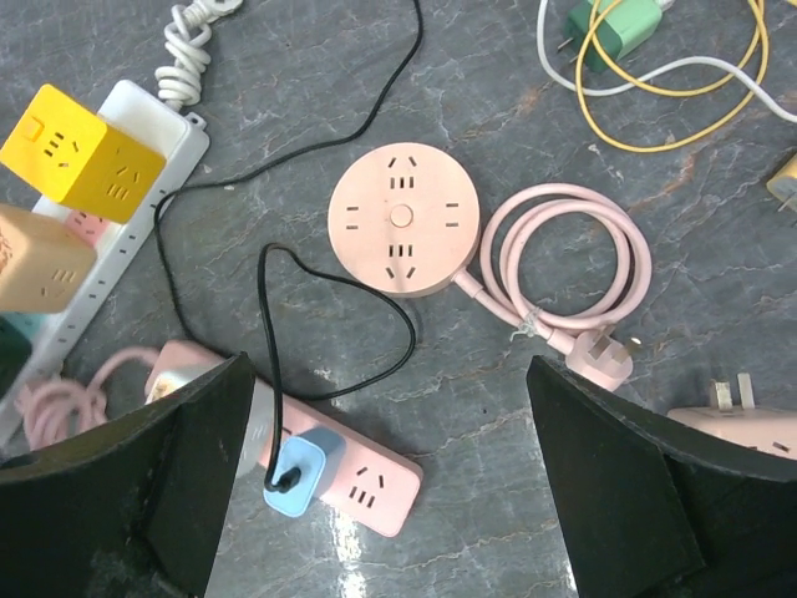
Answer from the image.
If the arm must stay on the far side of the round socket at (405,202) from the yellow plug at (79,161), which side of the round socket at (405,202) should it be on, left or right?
Right.

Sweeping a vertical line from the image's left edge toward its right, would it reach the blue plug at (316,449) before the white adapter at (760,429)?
Yes.

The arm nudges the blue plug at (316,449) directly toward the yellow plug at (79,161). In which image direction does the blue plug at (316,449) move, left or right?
Left.

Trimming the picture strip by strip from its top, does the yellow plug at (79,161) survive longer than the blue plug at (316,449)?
No.

